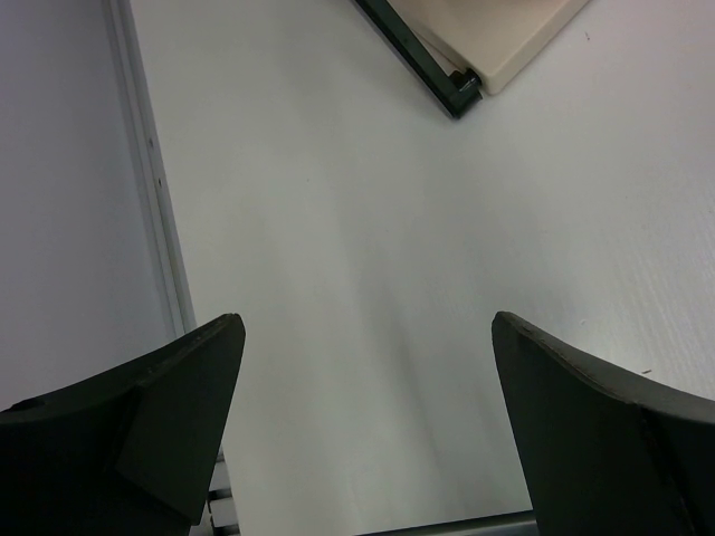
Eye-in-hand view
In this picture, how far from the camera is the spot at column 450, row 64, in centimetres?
29.2 centimeters.
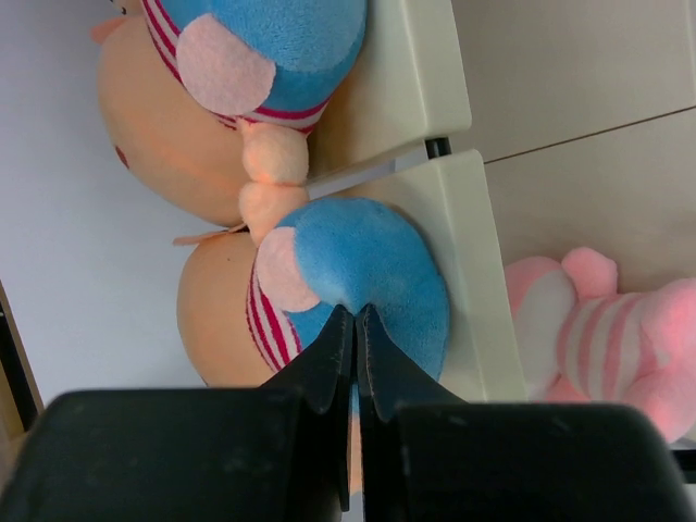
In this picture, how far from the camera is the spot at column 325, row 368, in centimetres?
8.9 centimeters.
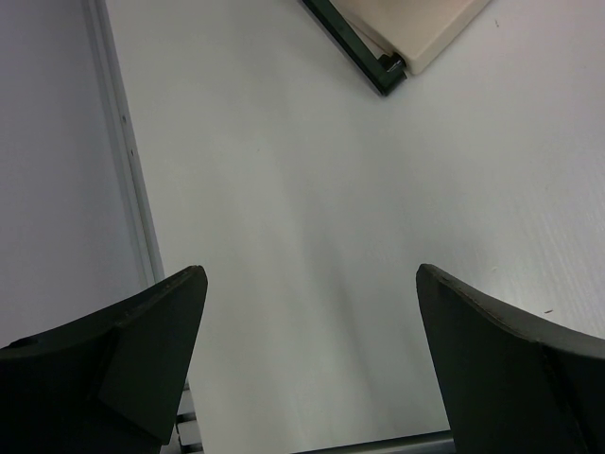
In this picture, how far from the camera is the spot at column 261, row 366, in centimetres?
32.7 centimeters.
